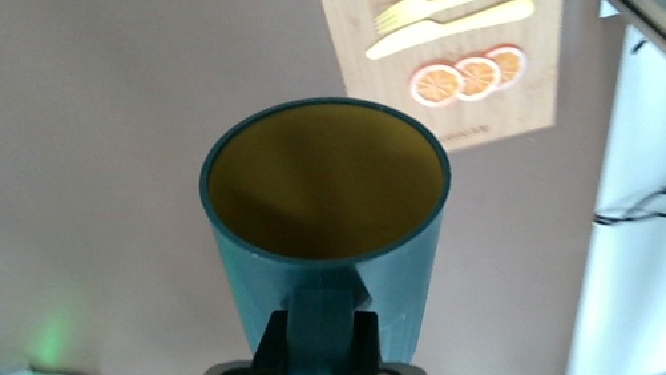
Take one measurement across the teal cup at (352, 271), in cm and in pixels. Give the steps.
Real size ≈ 6.7 cm
Endpoints: (239, 309), (434, 245)
Size in the image = √((434 − 239)² + (309 − 245)²) = 205 px
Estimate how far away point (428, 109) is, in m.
0.595
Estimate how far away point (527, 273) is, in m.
0.896
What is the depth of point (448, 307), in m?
0.936
